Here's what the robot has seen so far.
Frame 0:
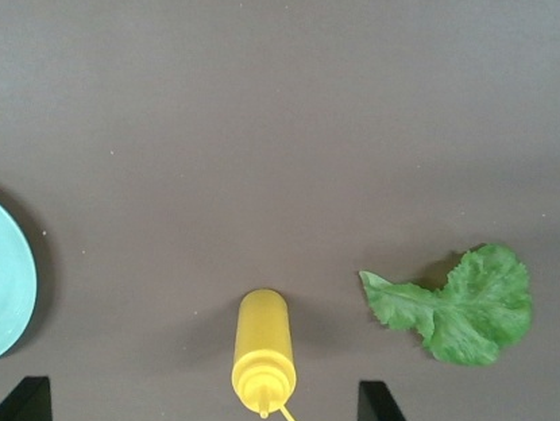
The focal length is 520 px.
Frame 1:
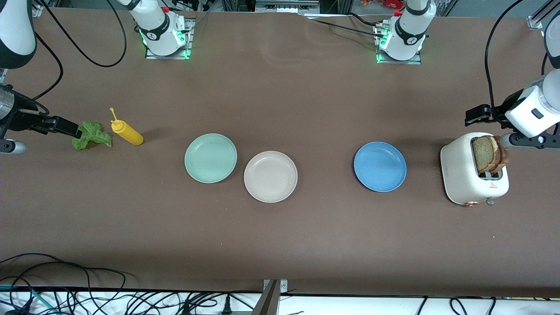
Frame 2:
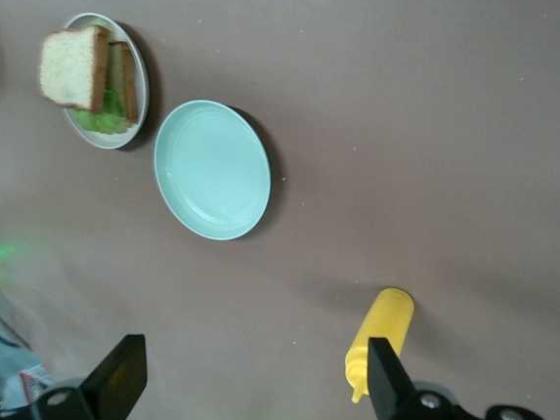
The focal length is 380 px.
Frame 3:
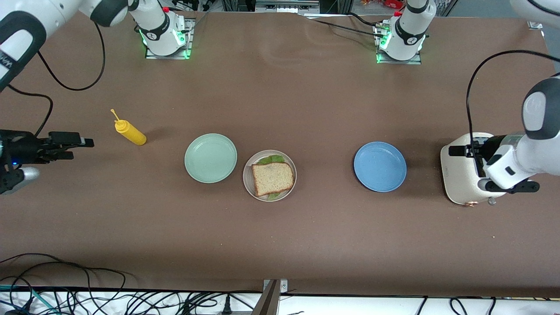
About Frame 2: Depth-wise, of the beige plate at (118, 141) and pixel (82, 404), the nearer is pixel (82, 404).
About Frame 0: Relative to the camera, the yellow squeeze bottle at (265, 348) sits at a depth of 39 cm.
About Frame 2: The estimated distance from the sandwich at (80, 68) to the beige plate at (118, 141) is 12 cm.
